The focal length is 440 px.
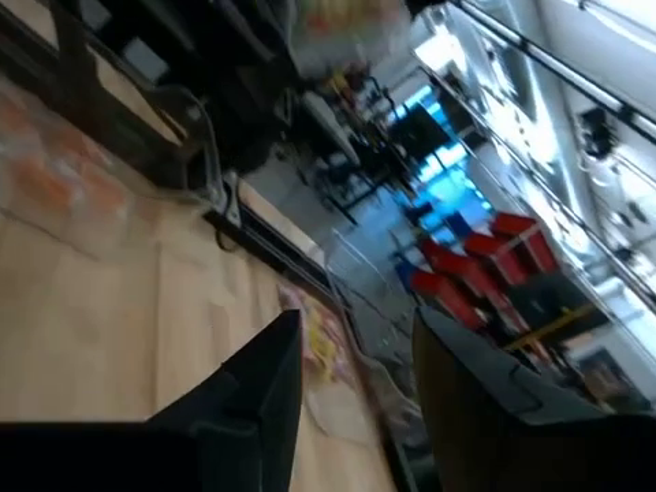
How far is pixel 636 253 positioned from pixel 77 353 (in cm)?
500.8

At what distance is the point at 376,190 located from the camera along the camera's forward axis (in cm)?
486.1

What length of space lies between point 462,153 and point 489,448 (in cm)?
505.5

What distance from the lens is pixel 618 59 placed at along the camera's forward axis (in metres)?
3.616

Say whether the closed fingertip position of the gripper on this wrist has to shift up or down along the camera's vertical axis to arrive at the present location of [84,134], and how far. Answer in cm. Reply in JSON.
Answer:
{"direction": "up", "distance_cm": 13.0}

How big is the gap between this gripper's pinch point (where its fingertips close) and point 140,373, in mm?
267

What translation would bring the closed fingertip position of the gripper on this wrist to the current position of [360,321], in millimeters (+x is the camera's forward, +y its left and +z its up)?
(659, -49, -111)

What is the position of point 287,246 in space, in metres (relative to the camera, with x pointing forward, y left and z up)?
(0.690, 0.063, -0.001)

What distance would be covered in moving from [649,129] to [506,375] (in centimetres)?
424.7

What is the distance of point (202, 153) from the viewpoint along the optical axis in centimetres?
50.3

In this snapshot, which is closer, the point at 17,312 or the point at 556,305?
the point at 17,312

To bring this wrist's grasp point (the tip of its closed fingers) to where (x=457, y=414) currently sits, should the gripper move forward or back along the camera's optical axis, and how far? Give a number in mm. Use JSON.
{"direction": "back", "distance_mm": 33}

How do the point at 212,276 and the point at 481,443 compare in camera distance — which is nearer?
the point at 481,443

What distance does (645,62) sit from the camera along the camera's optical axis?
11.132 feet

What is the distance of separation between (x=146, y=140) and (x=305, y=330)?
0.978 ft

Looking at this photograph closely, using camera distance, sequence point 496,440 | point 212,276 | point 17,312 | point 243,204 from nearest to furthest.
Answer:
1. point 496,440
2. point 17,312
3. point 212,276
4. point 243,204

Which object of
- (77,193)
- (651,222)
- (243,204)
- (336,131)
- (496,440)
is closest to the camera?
(496,440)

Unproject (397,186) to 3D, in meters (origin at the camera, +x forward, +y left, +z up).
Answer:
(4.816, -0.732, 0.637)

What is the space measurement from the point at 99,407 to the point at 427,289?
13.416 feet

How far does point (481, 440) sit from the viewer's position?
68mm

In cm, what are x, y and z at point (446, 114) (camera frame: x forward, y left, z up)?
(495.7, -129.2, 145.0)

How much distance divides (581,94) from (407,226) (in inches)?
78.09

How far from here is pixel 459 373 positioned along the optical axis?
0.074 meters

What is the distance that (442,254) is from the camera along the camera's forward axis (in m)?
4.208

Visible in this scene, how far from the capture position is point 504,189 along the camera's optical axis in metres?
4.834

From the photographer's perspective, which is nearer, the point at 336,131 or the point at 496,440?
the point at 496,440

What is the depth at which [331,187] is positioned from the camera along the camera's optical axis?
195.24 inches
